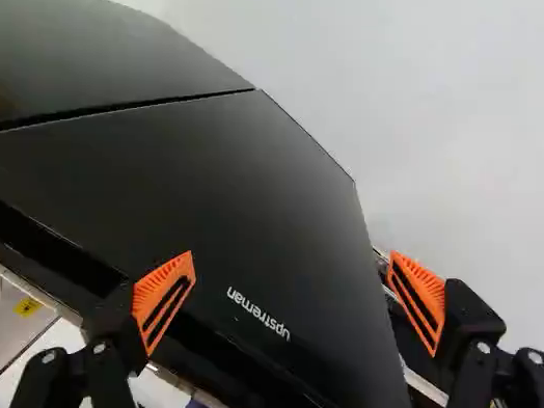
How far back from the lens is point (211, 61)?
~75 centimetres
how much further back is point (473, 215) compared to point (111, 83)
~55 centimetres
Tell me the distance from the camera to point (384, 55).
~72 centimetres
How far from the camera would you say point (130, 299) is?
~13 centimetres
Let me know the depth of point (286, 3).
~72 centimetres
